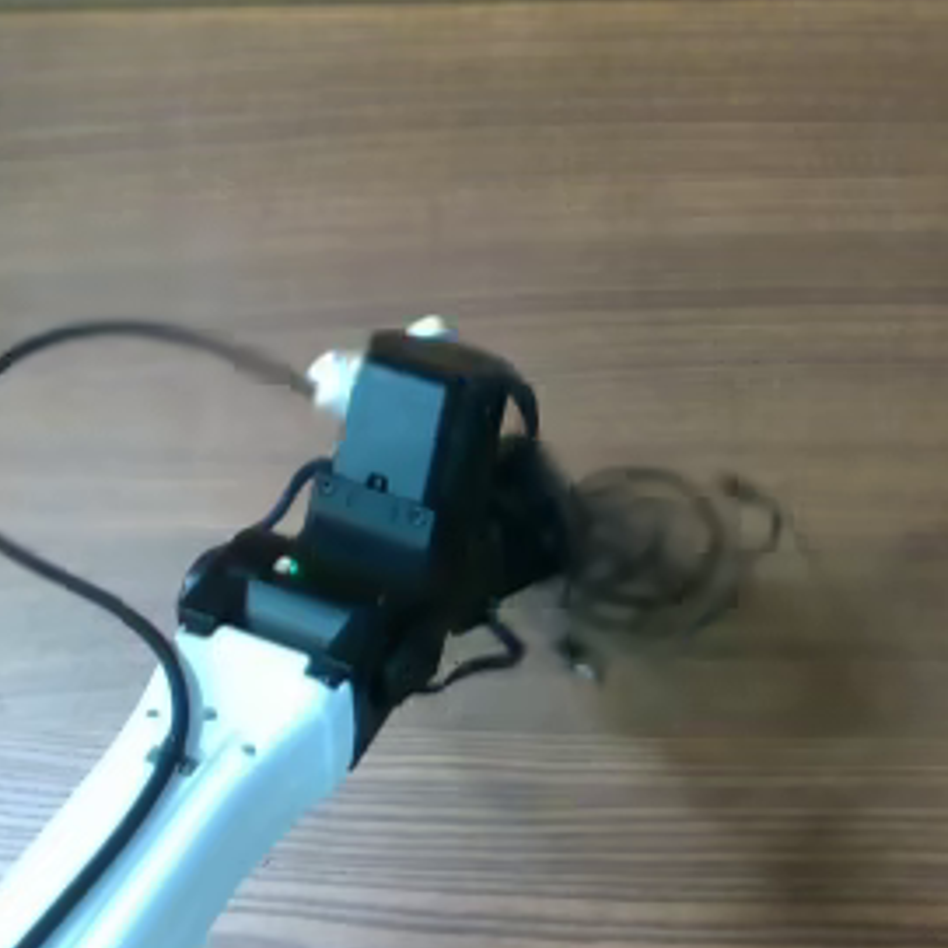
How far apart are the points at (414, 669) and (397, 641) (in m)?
0.023
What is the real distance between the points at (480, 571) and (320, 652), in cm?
14.2
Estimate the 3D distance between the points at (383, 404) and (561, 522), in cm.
14.3
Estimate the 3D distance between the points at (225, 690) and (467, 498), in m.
0.141
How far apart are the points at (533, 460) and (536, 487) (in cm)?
1.3
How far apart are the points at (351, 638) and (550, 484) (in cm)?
18.6
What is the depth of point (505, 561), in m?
0.698
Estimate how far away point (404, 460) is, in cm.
59.3
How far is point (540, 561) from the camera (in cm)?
72.3
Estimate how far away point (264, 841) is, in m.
0.530
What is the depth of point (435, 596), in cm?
60.6
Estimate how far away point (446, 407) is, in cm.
59.4
